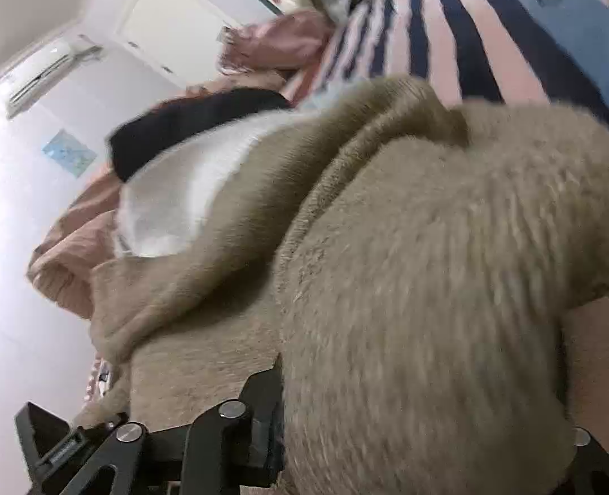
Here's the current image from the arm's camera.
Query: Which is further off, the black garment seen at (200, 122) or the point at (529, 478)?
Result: The black garment seen at (200, 122).
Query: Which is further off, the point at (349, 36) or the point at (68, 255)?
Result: The point at (349, 36).
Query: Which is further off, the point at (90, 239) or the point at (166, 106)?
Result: The point at (90, 239).
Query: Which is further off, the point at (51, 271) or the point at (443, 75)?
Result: The point at (51, 271).
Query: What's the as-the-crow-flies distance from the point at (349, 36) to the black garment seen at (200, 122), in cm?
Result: Approximately 60.2 centimetres.
